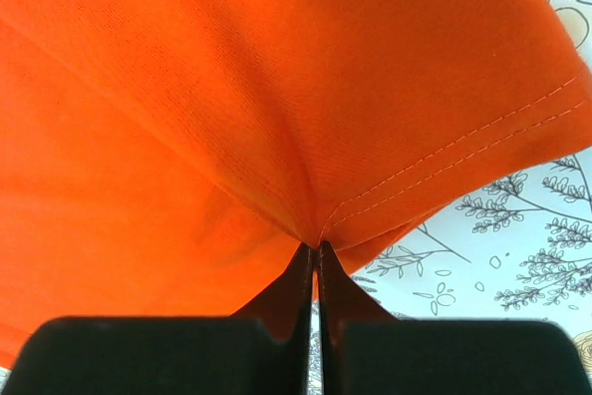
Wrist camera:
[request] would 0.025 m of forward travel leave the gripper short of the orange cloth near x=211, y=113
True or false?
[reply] false
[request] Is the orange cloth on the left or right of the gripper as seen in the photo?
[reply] left
